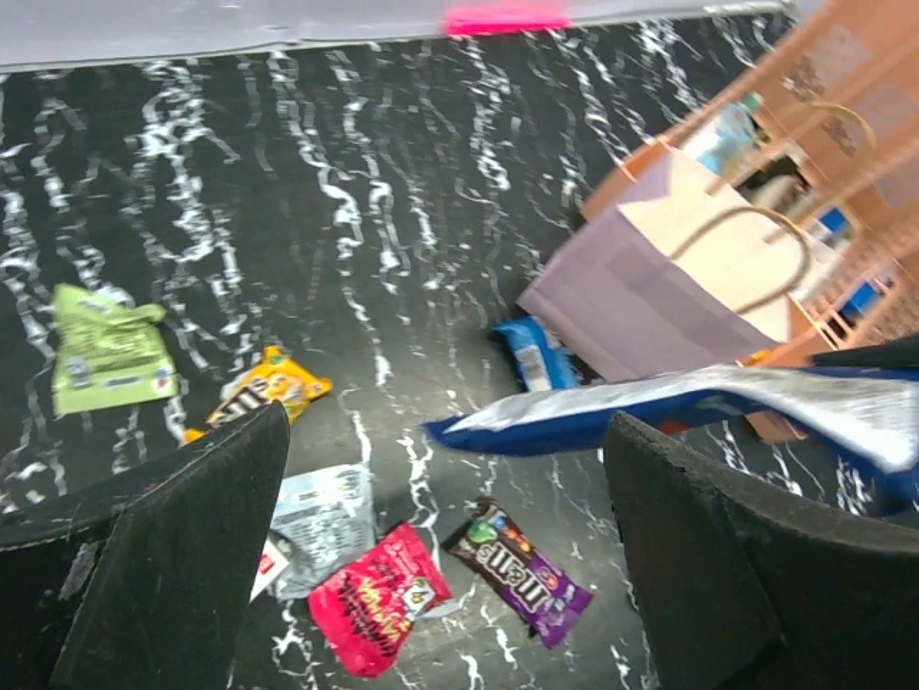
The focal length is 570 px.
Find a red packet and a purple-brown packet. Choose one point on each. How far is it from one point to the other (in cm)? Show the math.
Red packet: at (368, 604), depth ~ 44.6 cm
Purple-brown packet: at (490, 545), depth ~ 47.8 cm
Difference across the image ~ 10.6 cm
Depth difference = 47.8 - 44.6 = 3.2 cm
Total distance = sqrt(difference across the image**2 + depth difference**2) = sqrt(10.6**2 + 3.2**2) = 11.1 cm
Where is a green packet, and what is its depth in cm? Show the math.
Location: (112, 358)
Edge pixels: (114, 301), (114, 406)
Size in the image = 406 - 301 = 105 px
Real size ~ 8.6 cm
Distance from the camera = focal length * real size / size in the image = 570 * 8.6 / 105 = 46.7 cm
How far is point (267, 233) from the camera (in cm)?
52.6
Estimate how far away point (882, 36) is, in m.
0.59
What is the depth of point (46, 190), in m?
0.49
